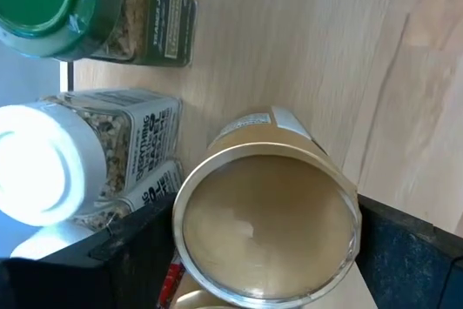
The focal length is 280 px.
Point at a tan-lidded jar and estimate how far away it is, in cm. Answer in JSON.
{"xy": [267, 217], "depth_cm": 8.6}
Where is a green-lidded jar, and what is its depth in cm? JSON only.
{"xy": [128, 30], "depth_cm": 10.1}
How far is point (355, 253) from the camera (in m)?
0.085
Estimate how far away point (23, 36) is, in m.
0.082
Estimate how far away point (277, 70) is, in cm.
17.3
